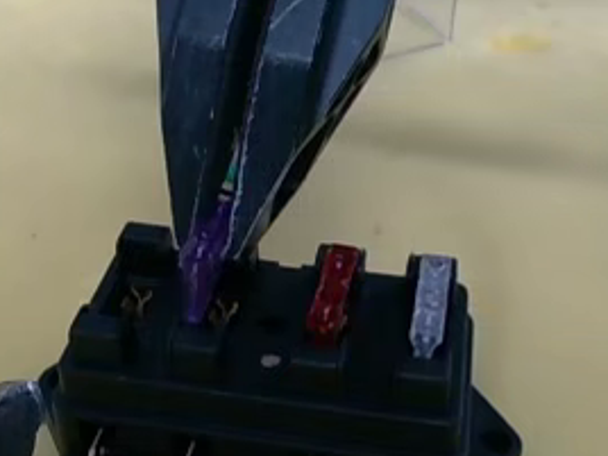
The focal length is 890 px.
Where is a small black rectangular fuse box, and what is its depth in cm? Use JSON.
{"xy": [252, 436], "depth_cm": 13.3}
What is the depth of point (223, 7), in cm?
12.8
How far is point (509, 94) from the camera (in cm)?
25.9
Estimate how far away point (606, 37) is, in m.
0.289
